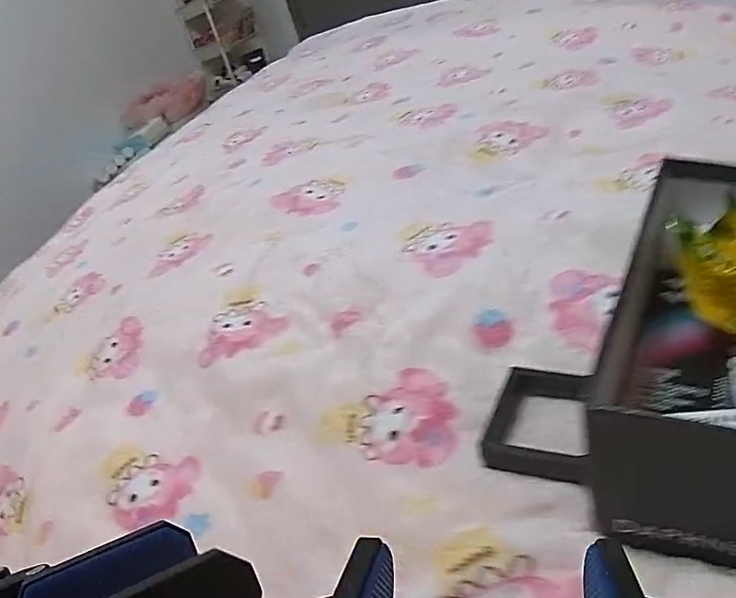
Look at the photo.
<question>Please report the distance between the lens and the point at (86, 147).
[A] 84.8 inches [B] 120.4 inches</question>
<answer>[A]</answer>
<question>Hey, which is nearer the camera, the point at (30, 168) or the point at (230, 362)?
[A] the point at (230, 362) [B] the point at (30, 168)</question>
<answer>[A]</answer>
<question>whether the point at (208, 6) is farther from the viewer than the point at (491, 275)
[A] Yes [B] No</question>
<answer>[A]</answer>
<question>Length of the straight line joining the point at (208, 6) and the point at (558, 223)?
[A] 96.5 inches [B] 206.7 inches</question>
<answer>[A]</answer>
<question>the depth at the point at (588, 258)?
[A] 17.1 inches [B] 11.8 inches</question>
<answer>[A]</answer>
